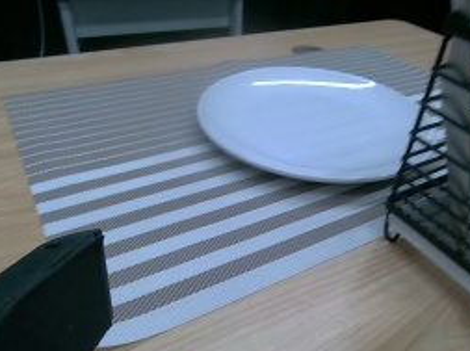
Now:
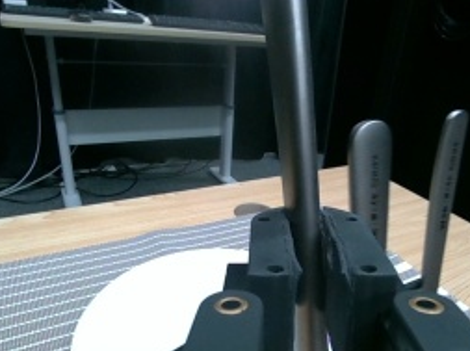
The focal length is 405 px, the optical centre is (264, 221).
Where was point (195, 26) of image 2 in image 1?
out of view
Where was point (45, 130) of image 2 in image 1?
[47, 21]
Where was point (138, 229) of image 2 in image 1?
[211, 61]
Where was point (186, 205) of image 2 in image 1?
[247, 45]
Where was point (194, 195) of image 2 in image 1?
[251, 39]
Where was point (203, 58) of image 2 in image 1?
out of view
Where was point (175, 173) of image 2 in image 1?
hidden
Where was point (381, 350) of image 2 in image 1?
on the gripper
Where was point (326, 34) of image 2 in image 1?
out of view
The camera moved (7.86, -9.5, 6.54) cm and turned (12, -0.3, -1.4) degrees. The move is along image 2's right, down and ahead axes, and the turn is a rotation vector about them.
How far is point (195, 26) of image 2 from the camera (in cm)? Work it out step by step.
In image 1: out of view, so can't triangulate
Depth by eye ≈ 144.2 cm
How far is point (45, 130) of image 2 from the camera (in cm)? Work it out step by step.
In image 1: (47, 21)
Lens distortion: small
With the camera's turn undone = (47, 21) rotated by (-12, 0.3, 1.4) degrees = (70, 114)
Parallax in x = 70 − 45 = 25 px
Pixels from centre = 70 − 264 = -194 px
Depth = (focal length × move right − pixels from centre × move ahead) / parallax = (405 × 7.86 − (-194) × 6.54) / 25 = (3183.3 − (-1268.76)) / 25 = 4452.06 / 25 = 178.1 cm
